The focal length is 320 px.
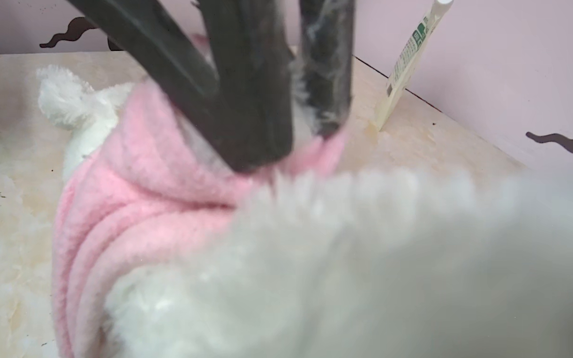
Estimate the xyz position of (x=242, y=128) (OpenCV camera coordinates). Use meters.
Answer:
(-0.009, -0.009, 0.060)

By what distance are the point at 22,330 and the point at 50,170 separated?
0.161m

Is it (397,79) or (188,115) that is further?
(397,79)

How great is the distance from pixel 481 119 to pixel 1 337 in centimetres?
72.1

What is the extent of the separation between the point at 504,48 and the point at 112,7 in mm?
682

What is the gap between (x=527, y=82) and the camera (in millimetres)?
586

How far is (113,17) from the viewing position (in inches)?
2.40

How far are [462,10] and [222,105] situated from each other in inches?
27.90

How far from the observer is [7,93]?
35.3 centimetres

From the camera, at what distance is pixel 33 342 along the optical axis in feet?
0.595

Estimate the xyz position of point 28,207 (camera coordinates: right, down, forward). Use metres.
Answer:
(-0.234, 0.024, 0.249)

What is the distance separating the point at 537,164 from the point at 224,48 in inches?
26.01

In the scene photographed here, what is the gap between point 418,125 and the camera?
57.7cm

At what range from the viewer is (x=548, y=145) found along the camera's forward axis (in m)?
0.576

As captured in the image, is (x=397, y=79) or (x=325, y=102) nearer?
(x=325, y=102)

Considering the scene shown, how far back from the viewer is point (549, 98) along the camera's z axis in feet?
1.874

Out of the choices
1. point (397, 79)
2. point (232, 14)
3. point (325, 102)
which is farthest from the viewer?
point (397, 79)

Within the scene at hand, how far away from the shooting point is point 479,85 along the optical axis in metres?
0.634

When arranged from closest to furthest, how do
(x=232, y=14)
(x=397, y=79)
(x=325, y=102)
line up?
(x=232, y=14) < (x=325, y=102) < (x=397, y=79)

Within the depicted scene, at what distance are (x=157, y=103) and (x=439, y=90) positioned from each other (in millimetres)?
705

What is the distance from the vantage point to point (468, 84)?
0.645m

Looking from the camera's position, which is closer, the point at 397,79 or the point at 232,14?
the point at 232,14

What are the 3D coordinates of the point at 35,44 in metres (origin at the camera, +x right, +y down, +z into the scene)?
(-0.445, -0.227, 0.489)
